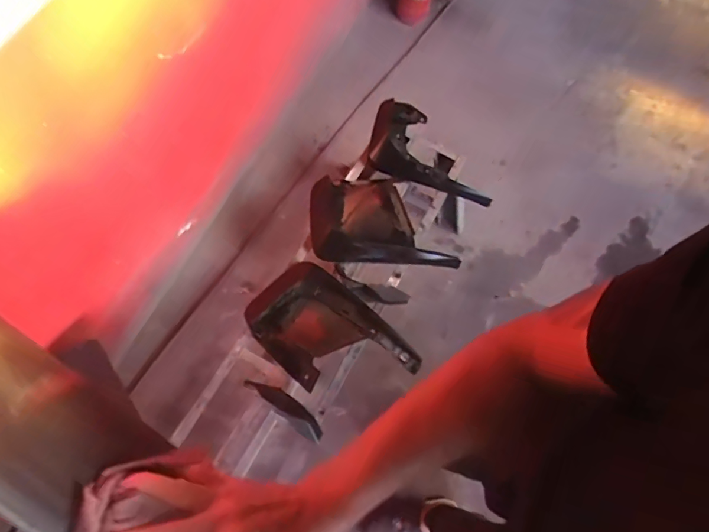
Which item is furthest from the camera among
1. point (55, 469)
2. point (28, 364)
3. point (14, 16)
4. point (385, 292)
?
point (385, 292)

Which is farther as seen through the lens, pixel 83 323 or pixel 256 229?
pixel 256 229

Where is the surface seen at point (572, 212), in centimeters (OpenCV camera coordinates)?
(74.5, -18.3, 160.1)

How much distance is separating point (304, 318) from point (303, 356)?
0.085 meters

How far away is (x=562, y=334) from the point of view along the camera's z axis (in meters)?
0.365

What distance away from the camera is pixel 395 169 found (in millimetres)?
1218

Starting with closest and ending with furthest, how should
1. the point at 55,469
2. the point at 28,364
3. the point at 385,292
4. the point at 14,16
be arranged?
the point at 55,469, the point at 28,364, the point at 14,16, the point at 385,292

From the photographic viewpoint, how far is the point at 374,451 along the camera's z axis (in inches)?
15.92

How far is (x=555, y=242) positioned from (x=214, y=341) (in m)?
1.165

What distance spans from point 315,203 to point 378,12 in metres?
1.055

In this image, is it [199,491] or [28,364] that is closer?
[199,491]

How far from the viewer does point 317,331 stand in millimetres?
1023

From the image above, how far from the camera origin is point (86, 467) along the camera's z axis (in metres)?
0.380

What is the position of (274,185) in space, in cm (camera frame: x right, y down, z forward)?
(-25.4, -25.4, 148.1)

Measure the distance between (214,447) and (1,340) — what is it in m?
0.961

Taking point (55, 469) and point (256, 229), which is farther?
point (256, 229)

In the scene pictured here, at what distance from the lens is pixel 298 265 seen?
44.84 inches

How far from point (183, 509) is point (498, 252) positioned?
4.360ft

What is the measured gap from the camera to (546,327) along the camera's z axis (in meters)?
0.387

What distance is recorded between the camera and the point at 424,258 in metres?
1.171

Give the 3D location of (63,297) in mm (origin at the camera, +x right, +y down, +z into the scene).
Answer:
(-752, 82, 1209)

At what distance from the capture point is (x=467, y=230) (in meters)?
1.548

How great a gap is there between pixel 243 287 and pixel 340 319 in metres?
0.473
